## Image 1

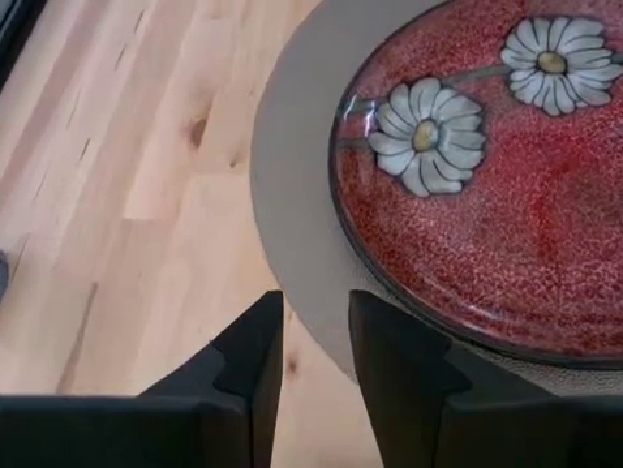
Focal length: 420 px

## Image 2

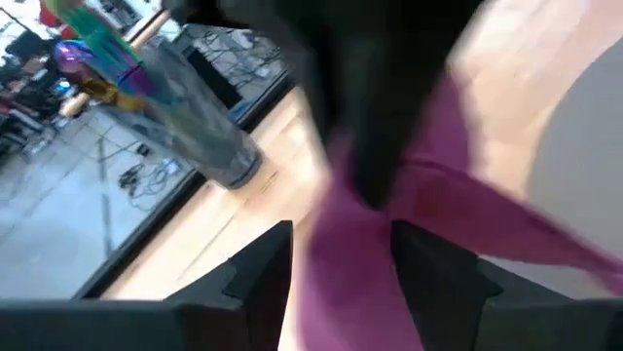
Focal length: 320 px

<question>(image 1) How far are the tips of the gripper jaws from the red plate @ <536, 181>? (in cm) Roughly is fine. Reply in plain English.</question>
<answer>The fingertips are 16cm from the red plate @ <536, 181>.</answer>
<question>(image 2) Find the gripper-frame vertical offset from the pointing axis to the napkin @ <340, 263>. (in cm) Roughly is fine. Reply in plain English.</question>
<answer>That's 1cm down, gripper frame.</answer>
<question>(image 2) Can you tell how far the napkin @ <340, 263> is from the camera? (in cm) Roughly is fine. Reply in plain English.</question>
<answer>Depth: 11cm.</answer>
